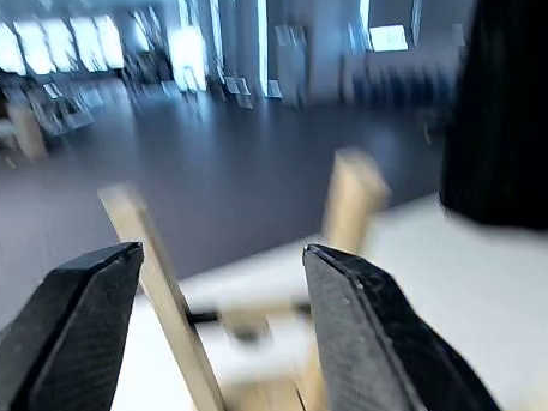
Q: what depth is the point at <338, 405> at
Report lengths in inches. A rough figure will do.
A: Roughly 3 in
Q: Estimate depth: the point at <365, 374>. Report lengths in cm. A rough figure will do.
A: Roughly 6 cm
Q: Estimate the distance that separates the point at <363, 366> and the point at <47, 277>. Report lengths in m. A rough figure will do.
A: Roughly 0.06 m
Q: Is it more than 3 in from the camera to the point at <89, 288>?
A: Nope
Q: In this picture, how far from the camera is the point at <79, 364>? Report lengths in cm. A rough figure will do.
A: Roughly 6 cm
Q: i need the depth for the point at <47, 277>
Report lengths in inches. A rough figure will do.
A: Roughly 3 in
